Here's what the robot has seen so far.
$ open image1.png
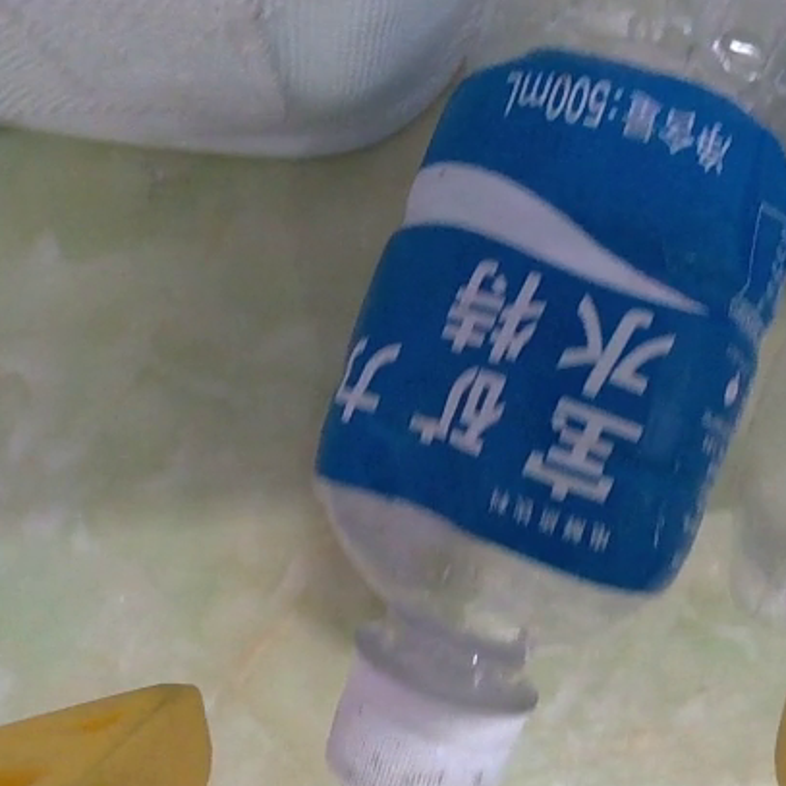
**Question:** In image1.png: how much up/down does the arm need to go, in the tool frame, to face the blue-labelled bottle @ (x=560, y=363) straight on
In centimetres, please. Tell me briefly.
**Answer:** Estimate: 3.3 centimetres up.

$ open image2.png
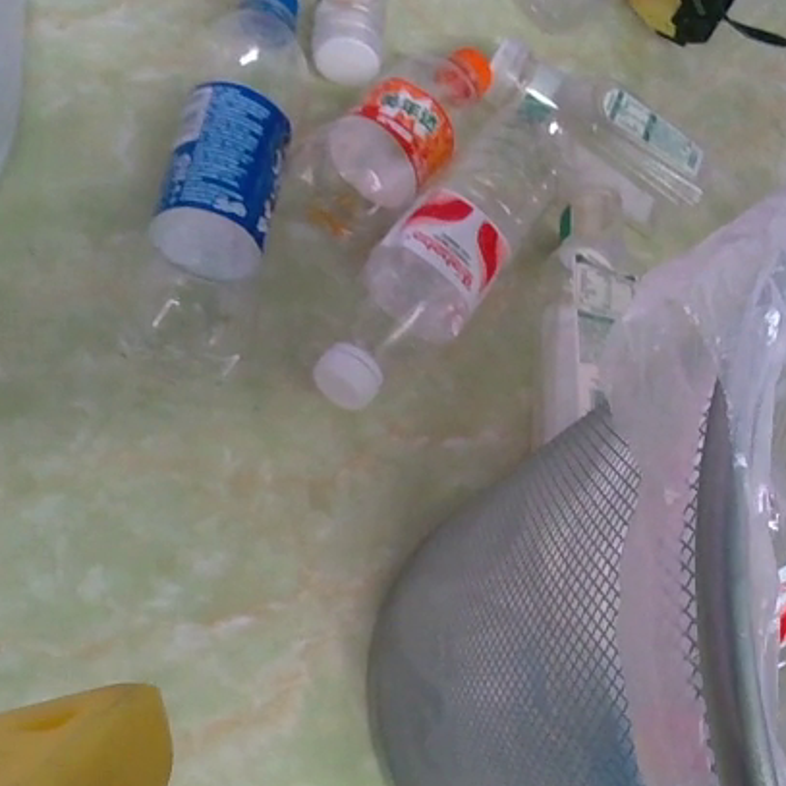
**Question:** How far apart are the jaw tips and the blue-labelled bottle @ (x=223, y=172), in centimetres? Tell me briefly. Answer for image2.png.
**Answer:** Approximately 32.1 centimetres.

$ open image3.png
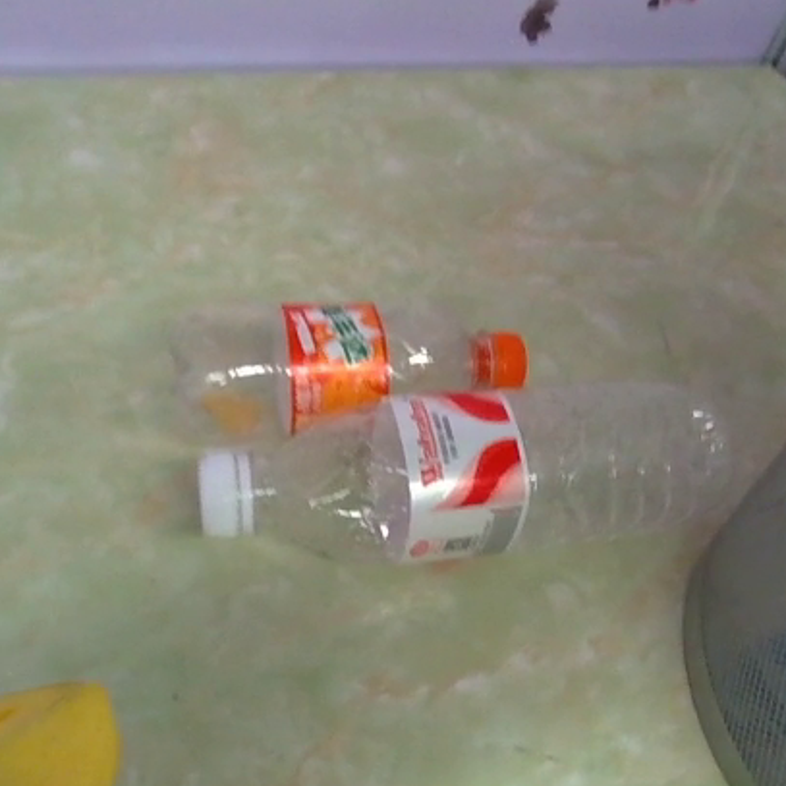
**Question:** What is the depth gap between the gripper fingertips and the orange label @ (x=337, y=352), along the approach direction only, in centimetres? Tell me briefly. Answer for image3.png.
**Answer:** About 22.2 centimetres, forward only.

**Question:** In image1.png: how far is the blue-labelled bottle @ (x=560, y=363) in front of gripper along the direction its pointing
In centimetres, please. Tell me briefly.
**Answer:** 2.3 centimetres ahead.

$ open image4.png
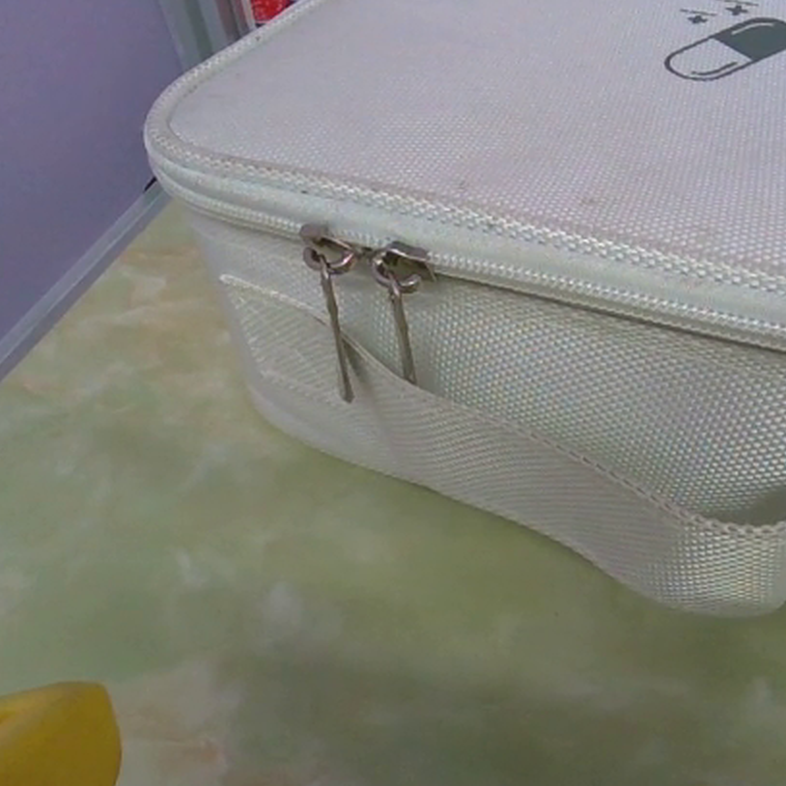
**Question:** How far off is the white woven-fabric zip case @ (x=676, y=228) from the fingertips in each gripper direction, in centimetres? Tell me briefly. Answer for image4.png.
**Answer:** 3.2 centimetres right, 4.0 centimetres up and 6.6 centimetres forward, gripper frame.

